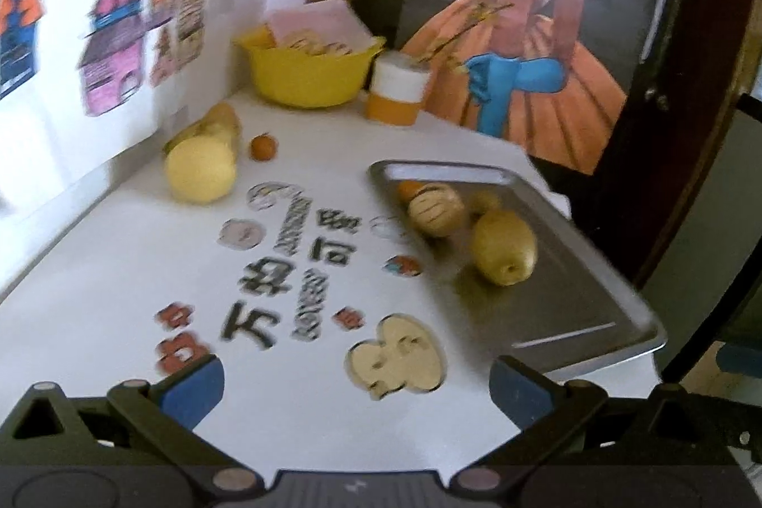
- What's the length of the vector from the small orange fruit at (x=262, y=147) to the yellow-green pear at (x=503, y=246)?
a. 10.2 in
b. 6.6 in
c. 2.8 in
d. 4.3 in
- a
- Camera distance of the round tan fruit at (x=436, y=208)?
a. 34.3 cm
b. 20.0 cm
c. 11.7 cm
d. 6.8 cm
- a
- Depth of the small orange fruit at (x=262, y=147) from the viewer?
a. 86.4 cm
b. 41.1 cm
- b
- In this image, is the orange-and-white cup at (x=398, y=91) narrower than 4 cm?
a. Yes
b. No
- b
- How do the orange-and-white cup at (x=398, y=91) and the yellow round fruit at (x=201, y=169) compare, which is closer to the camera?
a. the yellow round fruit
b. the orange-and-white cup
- a
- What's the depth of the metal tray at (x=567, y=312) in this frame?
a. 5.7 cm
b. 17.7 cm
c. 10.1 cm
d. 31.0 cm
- d
